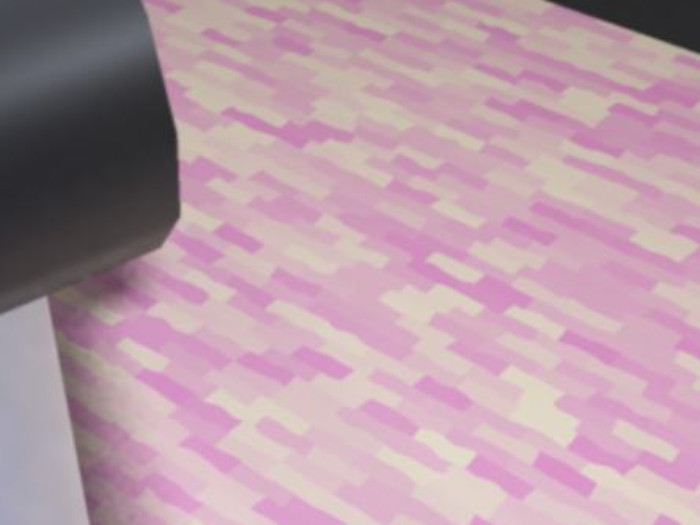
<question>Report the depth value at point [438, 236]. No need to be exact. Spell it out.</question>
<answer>Ninety centimetres</answer>
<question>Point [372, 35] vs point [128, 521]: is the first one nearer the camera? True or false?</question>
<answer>False</answer>
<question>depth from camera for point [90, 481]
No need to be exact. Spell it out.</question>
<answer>Seventy-seven centimetres</answer>
